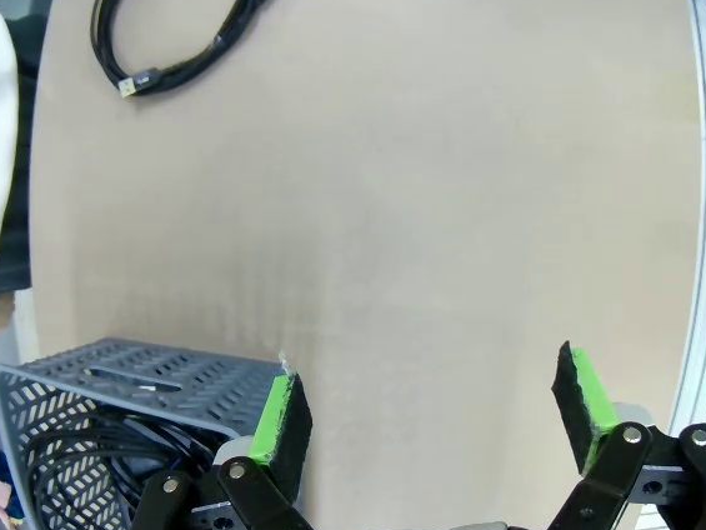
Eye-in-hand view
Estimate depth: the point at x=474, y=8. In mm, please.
That's 288 mm.
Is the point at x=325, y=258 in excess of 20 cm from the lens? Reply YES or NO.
YES
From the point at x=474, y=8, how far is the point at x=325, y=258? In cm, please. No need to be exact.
About 22 cm.
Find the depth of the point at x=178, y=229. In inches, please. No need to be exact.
Roughly 14 in.
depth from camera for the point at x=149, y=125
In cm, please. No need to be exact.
About 34 cm.
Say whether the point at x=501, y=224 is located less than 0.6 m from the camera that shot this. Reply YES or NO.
YES
